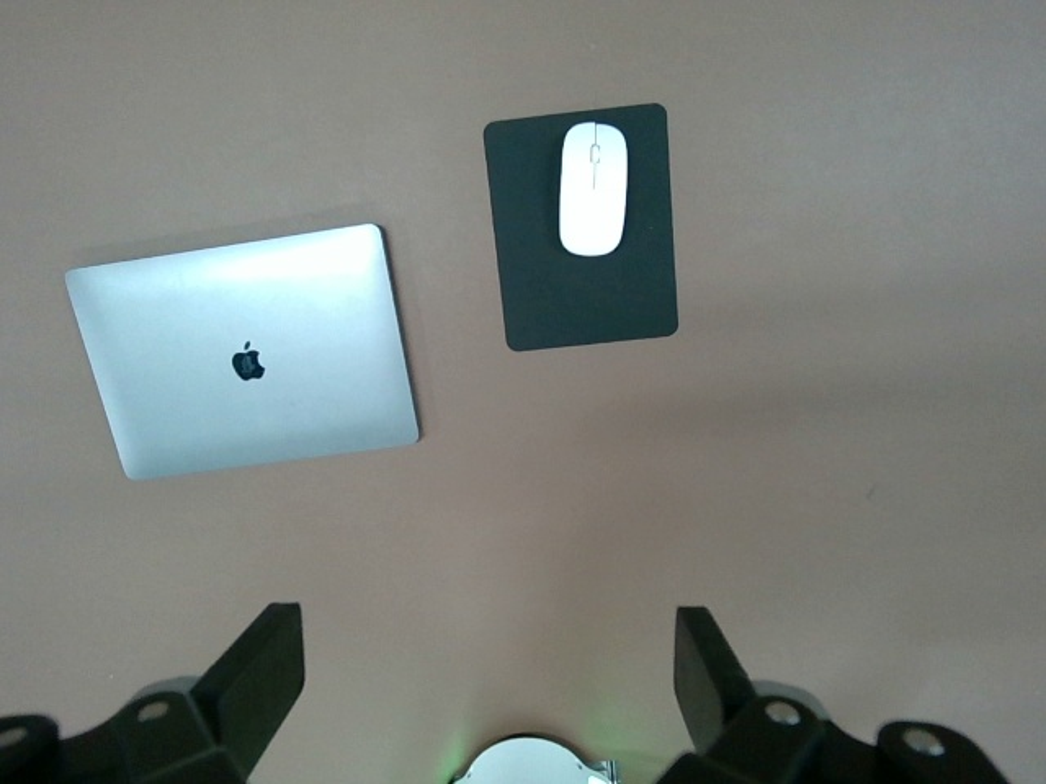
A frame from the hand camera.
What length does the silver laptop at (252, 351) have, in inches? It measures roughly 12 inches.
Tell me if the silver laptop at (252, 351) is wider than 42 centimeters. No
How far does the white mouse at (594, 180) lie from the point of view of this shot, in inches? Estimated at 22 inches.
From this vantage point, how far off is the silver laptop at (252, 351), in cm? The depth is 60 centimeters.
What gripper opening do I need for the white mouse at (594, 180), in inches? Maybe 2 inches.
